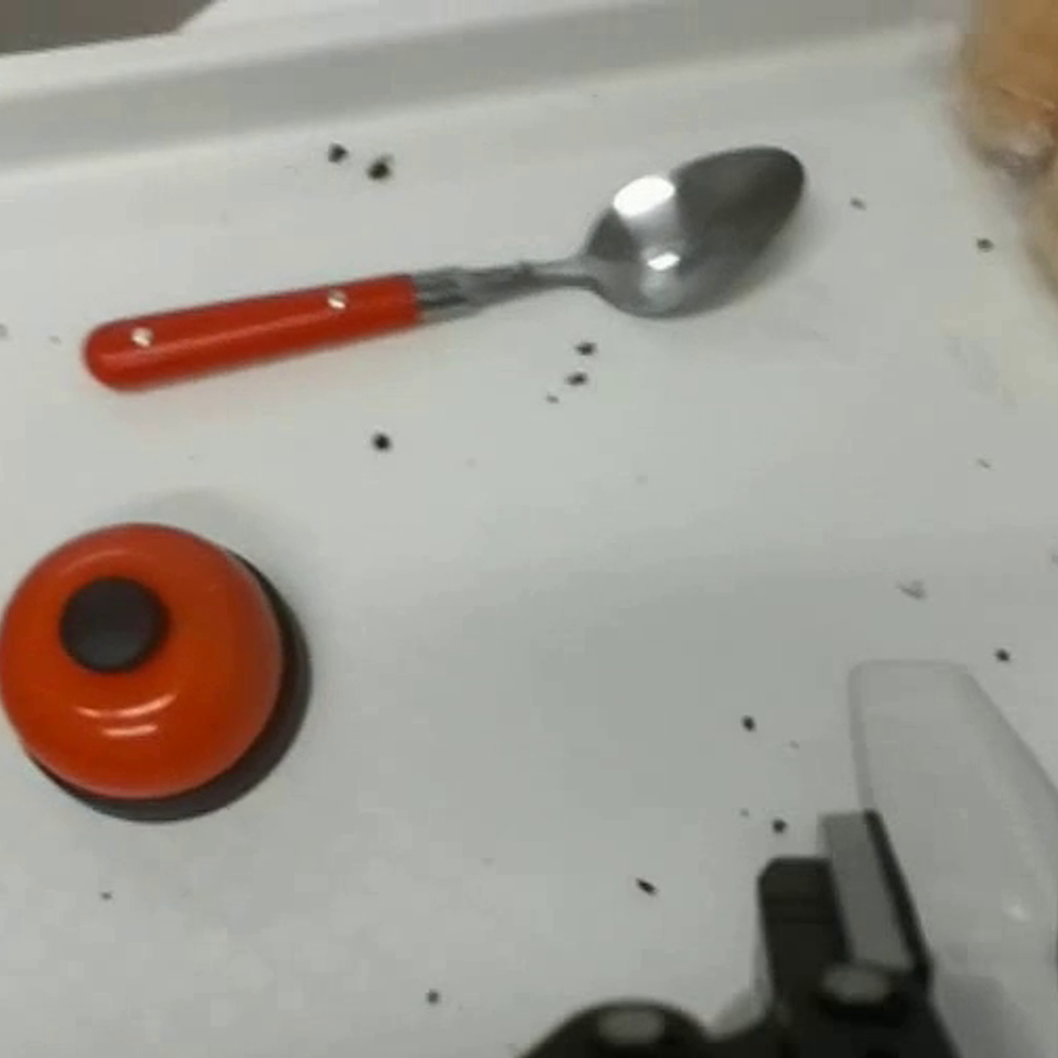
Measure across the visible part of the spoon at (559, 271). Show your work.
Physical span ≈ 16.9 cm
Endpoints: (165, 382), (795, 206)
Span in the image = √((795 − 165)² + (382 − 206)²) = 654 px
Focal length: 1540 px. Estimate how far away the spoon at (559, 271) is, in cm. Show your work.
Depth = focal length × physical span ÷ span in the image = 1540 × 16.9 ÷ 654 = 39.8 cm
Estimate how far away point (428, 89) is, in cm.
42.4
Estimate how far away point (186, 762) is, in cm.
34.5
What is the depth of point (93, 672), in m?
0.34
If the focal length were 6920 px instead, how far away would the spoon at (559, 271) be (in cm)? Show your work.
Depth = focal length × physical span ÷ span in the image = 6920 × 16.9 ÷ 654 = 178.8 cm
